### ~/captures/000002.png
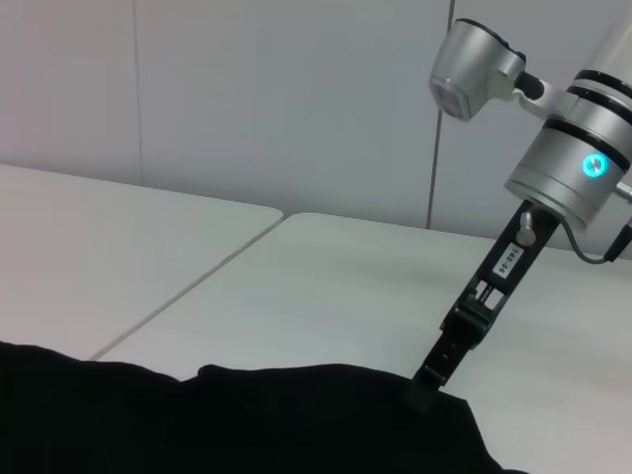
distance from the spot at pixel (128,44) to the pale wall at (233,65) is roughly 13.7 cm
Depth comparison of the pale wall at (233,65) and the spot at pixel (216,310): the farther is the pale wall at (233,65).
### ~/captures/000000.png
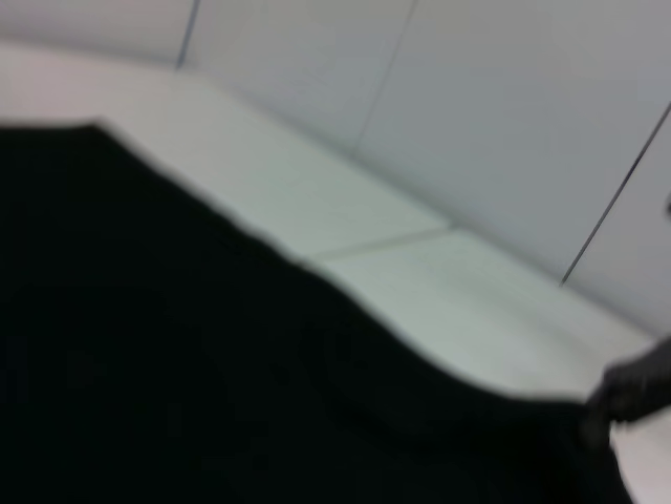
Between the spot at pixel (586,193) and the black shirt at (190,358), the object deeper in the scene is the spot at pixel (586,193).
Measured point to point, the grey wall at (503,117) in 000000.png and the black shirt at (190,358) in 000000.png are 63.7 cm apart.
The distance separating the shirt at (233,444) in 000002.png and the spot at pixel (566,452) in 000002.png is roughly 20.2 cm.
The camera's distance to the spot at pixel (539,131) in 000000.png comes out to 87.6 cm.
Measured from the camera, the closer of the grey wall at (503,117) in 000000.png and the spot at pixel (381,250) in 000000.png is the spot at pixel (381,250) in 000000.png.
